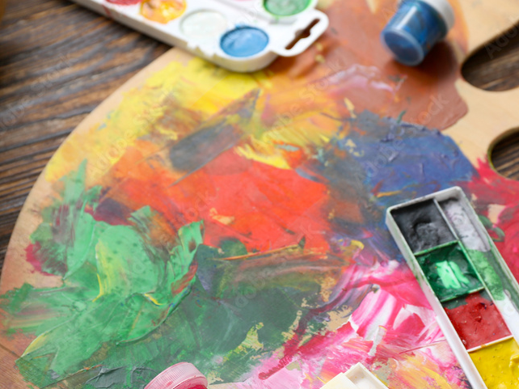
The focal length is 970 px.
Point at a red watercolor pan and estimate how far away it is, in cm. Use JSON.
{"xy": [476, 319], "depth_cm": 38.4}
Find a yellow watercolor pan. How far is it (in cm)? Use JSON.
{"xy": [504, 369], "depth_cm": 37.3}
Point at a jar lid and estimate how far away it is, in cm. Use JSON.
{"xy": [167, 388], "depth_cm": 35.4}
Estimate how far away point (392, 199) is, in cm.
42.2
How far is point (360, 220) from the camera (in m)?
0.416
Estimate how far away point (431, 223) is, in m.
0.406
